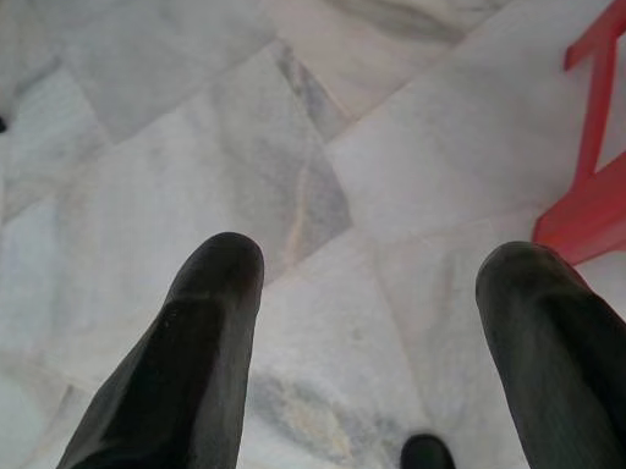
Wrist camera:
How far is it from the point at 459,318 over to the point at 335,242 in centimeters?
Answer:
~20.0 cm
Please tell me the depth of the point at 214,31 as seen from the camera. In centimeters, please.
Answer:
~84.7 cm
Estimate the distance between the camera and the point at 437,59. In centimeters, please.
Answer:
~77.1 cm
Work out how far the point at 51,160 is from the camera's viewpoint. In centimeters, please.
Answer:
~84.0 cm
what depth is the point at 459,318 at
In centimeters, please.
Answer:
~66.3 cm
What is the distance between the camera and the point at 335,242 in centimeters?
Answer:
~71.4 cm
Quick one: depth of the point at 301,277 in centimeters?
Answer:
~71.0 cm
